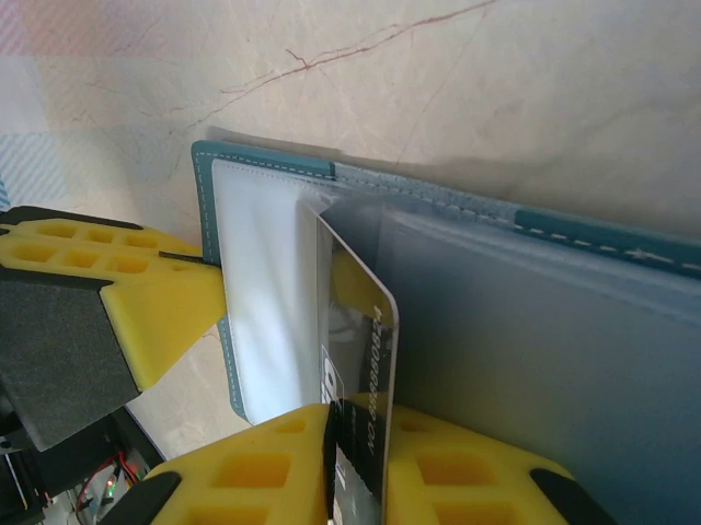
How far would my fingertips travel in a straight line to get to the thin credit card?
0.032 meters.
